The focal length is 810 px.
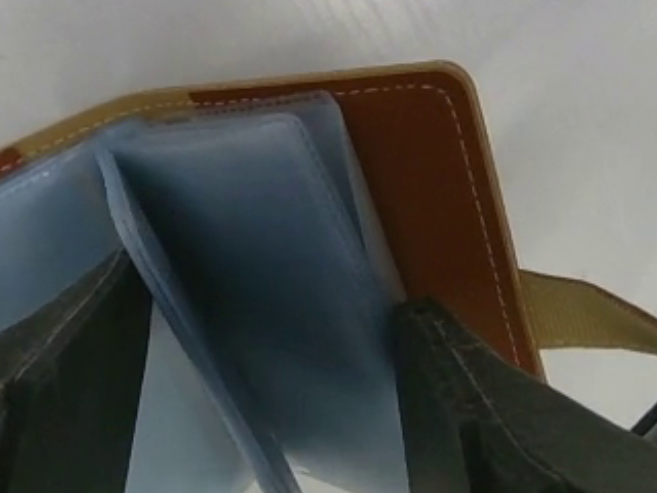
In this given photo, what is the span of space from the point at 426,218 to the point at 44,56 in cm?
8.3

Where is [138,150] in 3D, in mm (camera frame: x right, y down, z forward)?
(-35, -18, 148)

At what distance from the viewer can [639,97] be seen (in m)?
0.241

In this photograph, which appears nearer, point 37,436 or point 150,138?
point 37,436

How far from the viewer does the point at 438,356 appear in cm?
11.1

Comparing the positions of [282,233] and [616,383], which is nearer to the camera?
[282,233]

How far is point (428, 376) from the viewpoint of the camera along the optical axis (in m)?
0.113

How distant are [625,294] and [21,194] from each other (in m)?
0.193

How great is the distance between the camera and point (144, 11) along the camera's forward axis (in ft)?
0.536

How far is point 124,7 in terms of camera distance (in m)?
0.161

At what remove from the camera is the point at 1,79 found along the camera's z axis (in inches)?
6.06

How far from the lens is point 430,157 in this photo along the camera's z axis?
0.421 ft

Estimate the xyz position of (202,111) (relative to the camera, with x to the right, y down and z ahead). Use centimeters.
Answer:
(-2.7, -2.8, 16.7)

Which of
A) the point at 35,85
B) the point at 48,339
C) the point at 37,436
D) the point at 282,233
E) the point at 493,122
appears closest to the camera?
the point at 37,436

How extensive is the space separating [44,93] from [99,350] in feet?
0.216

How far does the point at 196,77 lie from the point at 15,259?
0.054 metres

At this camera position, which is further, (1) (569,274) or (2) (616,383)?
(2) (616,383)

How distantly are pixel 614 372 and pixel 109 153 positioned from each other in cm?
19.3

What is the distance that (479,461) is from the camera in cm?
8.3

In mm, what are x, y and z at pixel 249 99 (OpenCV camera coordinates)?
(-16, -30, 162)

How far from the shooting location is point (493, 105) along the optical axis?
21.5 centimetres

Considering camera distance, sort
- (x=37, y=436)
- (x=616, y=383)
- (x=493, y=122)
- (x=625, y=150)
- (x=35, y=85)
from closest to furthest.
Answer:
(x=37, y=436)
(x=35, y=85)
(x=493, y=122)
(x=625, y=150)
(x=616, y=383)

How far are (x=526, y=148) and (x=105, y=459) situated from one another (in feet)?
0.492
